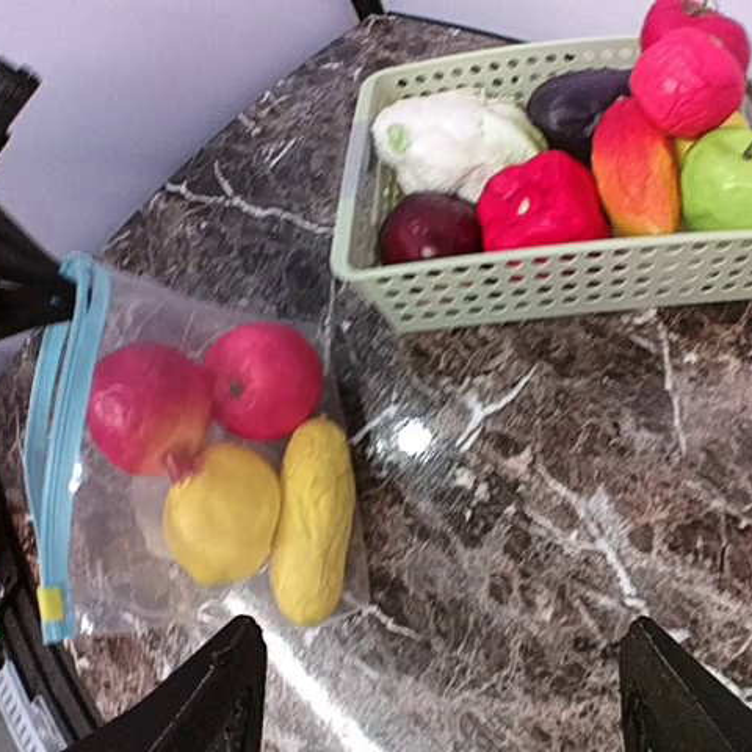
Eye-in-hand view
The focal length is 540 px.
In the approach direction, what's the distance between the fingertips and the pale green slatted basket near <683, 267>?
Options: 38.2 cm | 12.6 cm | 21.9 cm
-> 21.9 cm
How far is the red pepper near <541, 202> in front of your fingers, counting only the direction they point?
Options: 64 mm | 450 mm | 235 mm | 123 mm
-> 235 mm
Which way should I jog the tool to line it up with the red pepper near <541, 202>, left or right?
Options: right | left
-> right
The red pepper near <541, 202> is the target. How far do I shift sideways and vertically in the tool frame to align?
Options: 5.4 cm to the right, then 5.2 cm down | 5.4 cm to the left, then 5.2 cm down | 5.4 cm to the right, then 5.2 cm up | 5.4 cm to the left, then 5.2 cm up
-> 5.4 cm to the right, then 5.2 cm up
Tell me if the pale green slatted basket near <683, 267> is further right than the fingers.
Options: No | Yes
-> Yes
